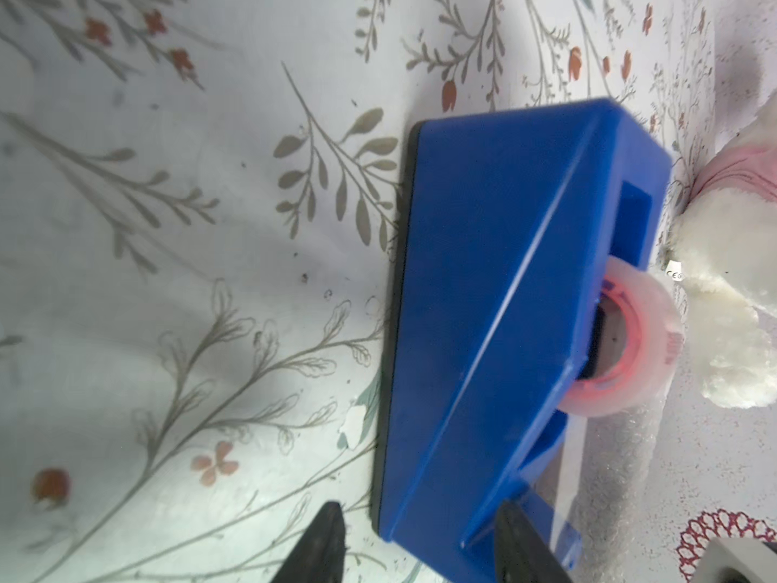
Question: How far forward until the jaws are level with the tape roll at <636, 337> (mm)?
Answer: 27 millimeters

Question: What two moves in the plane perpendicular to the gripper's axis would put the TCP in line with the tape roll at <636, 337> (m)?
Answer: right: 0.060 meters; up: 0.035 meters

